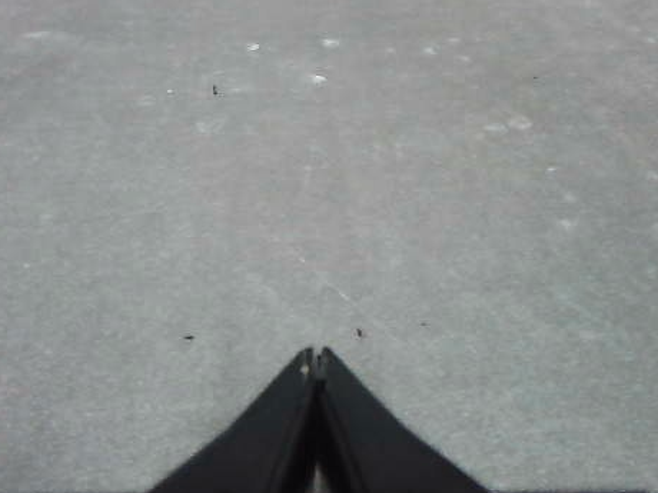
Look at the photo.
<question>How long would a straight line from the surface at column 261, row 249 to the surface at column 73, row 159 be in cm? Digits only.</question>
<answer>15.0</answer>
<question>depth of the surface at column 657, row 39
In cm, please. Digits only.</question>
<answer>54.4</answer>
<question>checking depth order, the surface at column 261, row 249 or the surface at column 299, row 439 nearer the camera?</question>
<answer>surface at column 299, row 439</answer>
<question>What's the depth of the surface at column 552, row 293 in this frame in cm? Digits only.</question>
<answer>29.8</answer>
<question>Now find how far the surface at column 657, row 39 is from the surface at column 552, row 293. In cm, please. Digits only.</question>
<answer>35.7</answer>
